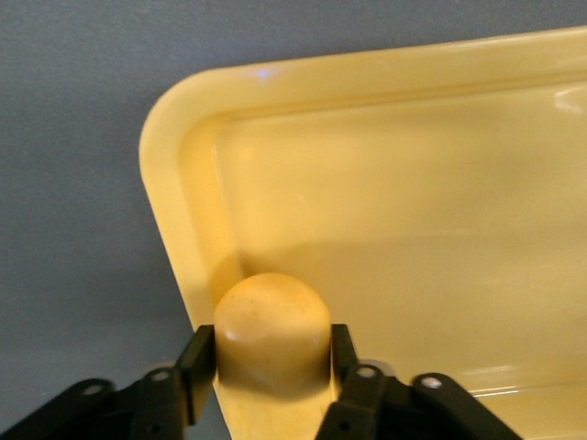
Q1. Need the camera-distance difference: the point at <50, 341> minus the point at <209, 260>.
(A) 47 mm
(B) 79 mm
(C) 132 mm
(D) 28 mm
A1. (A)

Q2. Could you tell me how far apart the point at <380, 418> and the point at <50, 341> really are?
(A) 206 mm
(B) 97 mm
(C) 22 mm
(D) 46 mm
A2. (A)

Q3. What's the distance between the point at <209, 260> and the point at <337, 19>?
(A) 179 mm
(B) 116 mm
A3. (B)

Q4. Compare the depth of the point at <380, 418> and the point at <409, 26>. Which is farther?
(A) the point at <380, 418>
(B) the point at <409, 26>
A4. (B)

